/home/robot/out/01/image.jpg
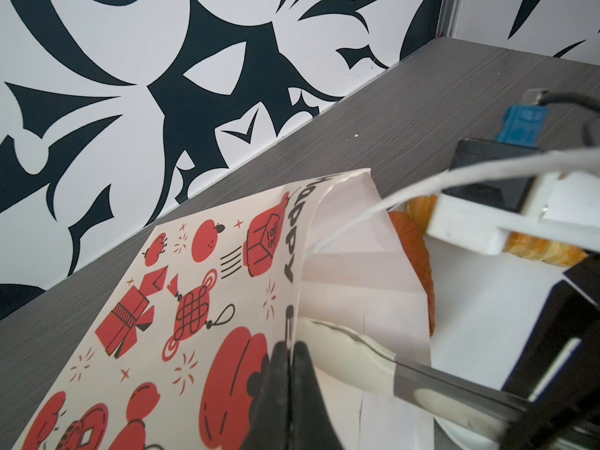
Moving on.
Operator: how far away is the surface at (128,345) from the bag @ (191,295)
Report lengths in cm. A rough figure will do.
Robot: 6
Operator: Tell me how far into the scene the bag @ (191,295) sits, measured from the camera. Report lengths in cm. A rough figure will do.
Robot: 17
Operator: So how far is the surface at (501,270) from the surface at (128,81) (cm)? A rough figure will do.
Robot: 53
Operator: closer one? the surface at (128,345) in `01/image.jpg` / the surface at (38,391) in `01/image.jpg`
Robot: surface at (128,345) in `01/image.jpg`
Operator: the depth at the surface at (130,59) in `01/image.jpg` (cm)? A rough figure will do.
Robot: 33
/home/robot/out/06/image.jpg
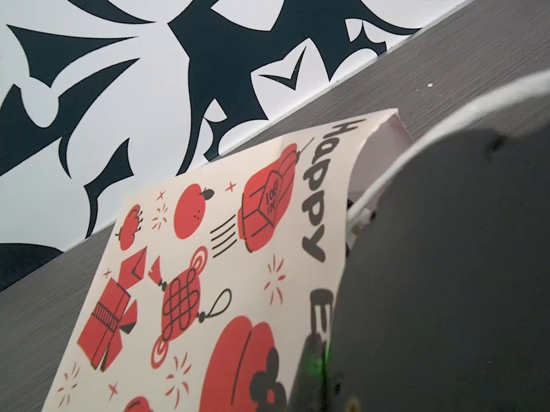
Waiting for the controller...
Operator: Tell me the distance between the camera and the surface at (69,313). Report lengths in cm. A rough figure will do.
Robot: 45
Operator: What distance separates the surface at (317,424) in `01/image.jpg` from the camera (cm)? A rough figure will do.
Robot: 6
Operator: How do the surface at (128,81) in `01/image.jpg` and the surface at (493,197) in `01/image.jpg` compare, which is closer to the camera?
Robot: surface at (493,197) in `01/image.jpg`
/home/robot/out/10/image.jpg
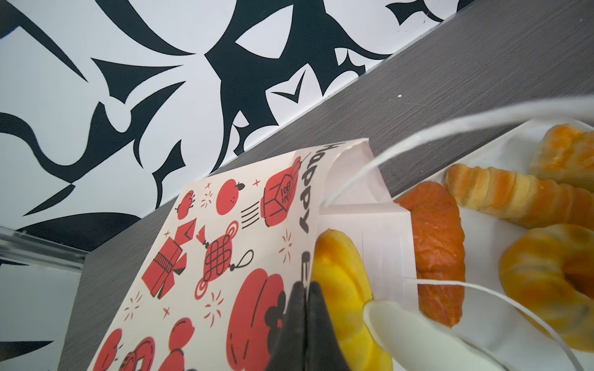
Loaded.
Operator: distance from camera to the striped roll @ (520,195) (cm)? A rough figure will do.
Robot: 22
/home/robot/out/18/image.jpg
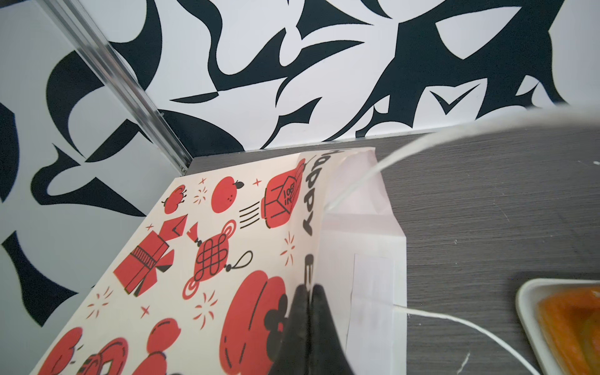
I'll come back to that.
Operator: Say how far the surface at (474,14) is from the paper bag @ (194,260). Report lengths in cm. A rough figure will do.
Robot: 48
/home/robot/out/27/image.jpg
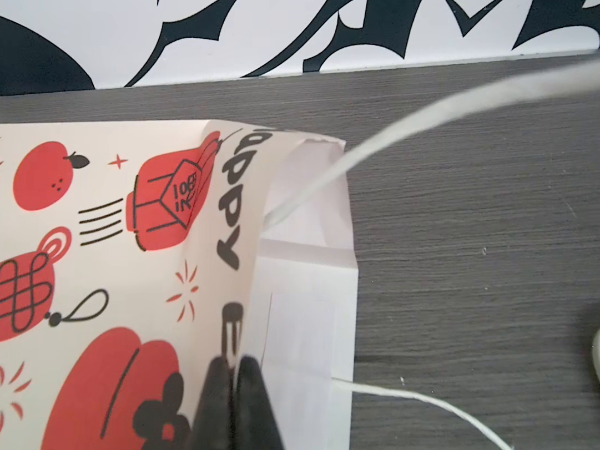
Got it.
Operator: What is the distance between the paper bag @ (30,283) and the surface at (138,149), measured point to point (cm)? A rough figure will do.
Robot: 7
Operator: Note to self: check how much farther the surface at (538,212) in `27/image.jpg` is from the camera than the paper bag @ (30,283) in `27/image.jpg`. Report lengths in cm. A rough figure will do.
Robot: 19
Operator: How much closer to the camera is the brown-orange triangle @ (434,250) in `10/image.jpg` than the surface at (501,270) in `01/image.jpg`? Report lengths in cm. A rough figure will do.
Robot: 9
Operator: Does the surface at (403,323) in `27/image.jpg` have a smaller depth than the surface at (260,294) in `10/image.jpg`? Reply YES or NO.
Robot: NO
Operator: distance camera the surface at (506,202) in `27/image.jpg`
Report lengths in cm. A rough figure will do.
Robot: 33
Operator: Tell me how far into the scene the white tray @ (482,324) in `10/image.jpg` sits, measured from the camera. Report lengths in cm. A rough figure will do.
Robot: 20
